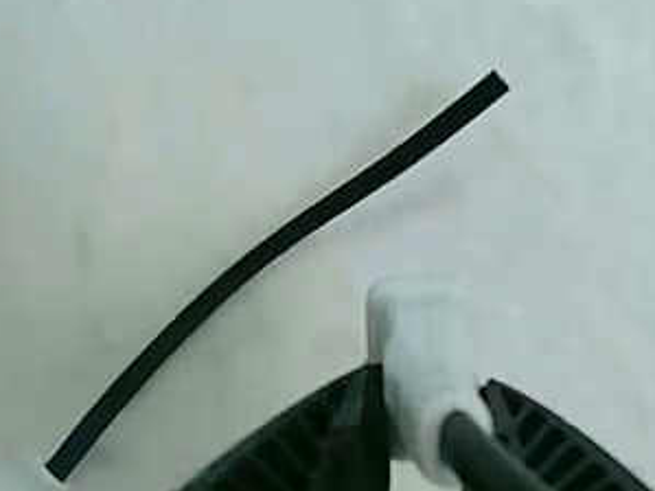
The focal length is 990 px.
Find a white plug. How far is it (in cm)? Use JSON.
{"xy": [415, 334], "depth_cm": 13.7}
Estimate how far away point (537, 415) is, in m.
0.124
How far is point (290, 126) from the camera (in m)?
0.227
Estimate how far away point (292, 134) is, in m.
0.227
